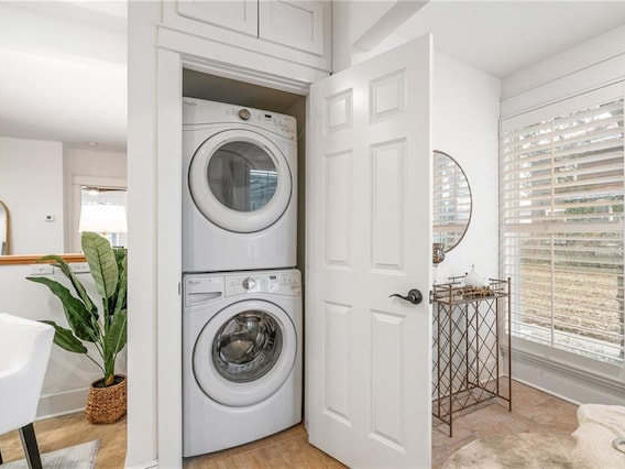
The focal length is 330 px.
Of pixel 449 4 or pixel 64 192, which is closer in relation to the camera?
pixel 449 4

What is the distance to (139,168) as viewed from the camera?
158 centimetres

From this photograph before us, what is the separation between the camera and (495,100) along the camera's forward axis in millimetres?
2754

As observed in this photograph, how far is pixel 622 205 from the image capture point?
208cm

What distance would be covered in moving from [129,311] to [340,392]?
3.62 ft

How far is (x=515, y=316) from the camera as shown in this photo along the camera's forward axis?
2.68m

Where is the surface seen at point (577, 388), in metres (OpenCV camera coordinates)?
(1.88, 1.09, 2.29)

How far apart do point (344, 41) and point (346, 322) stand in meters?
1.55

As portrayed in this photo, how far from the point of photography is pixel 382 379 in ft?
5.07

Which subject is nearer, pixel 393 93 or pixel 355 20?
pixel 393 93

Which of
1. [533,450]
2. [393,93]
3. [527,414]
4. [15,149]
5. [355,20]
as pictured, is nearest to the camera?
[533,450]

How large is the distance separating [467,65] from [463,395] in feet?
8.24

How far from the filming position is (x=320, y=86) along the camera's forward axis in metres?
1.85

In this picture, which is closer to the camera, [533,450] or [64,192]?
[533,450]

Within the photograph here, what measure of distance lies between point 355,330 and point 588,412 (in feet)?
3.01

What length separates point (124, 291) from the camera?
6.98 ft

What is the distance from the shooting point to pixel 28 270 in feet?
7.19

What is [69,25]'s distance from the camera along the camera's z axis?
2.18 m

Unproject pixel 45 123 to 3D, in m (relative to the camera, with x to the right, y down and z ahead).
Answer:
(-2.63, -1.09, 3.42)

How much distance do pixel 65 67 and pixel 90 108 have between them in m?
0.74

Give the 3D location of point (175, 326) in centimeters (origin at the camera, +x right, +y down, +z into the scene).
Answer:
(-66, 44, 164)

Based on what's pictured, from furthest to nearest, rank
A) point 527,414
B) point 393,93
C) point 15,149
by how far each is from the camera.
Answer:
point 15,149
point 527,414
point 393,93

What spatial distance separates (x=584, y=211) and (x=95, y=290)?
345cm
